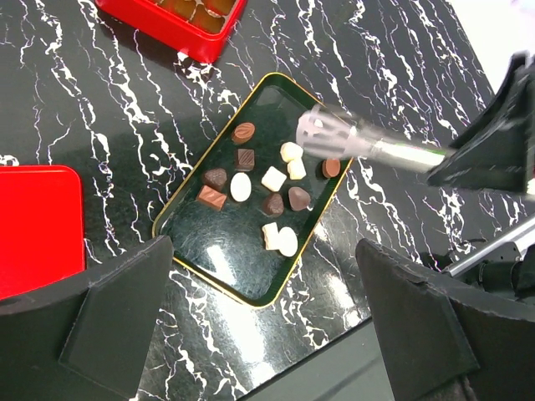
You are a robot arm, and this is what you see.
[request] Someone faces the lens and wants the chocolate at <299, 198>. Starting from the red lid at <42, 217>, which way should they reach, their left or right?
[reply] Left.
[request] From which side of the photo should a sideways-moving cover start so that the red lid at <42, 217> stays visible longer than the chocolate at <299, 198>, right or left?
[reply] Right.
